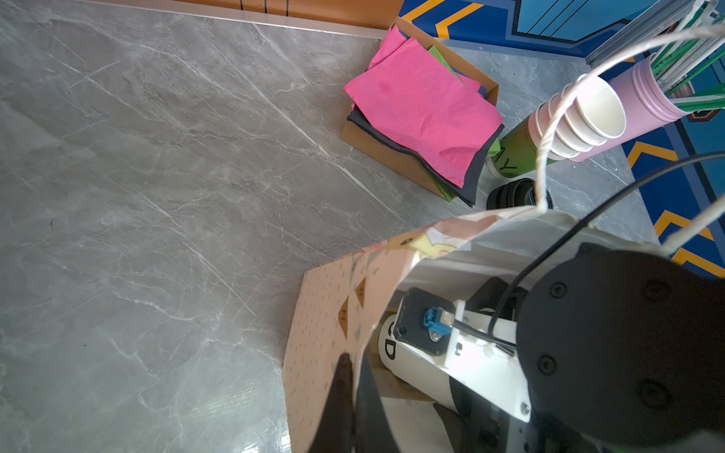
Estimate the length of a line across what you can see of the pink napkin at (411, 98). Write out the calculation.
Actual size ≈ 19.9 cm
Edge pixels: (374, 66), (475, 153)
Size in the image = sqrt((475 - 374)^2 + (153 - 66)^2) = 133 px
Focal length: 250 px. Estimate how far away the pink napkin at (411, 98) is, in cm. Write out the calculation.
Depth = focal length * actual size / size in the image = 250 * 19.9 / 133 = 37.4 cm
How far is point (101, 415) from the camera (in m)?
0.250
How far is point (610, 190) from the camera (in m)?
0.548
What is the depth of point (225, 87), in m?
0.362
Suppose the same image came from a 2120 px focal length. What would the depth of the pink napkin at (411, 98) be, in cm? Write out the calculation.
Depth = focal length * actual size / size in the image = 2120 * 19.9 / 133 = 317.2 cm
